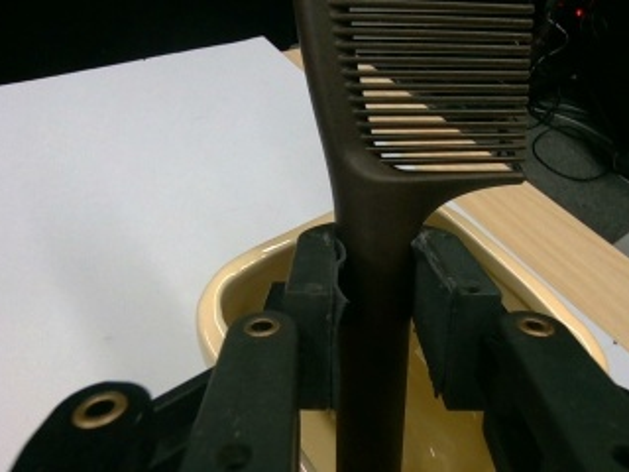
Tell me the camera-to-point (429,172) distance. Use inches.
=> It's about 4 in away.
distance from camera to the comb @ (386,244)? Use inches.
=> The depth is 4 in.
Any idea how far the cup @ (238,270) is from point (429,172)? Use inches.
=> My estimate is 2 in.
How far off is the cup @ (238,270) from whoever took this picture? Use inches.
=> Its depth is about 4 in.
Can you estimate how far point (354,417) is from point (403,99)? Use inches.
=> I get 3 in.
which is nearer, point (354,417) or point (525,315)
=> Point (525,315) is closest.
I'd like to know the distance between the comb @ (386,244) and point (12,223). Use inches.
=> Roughly 10 in in a straight line.
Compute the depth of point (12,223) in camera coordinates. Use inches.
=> 10 in or so.
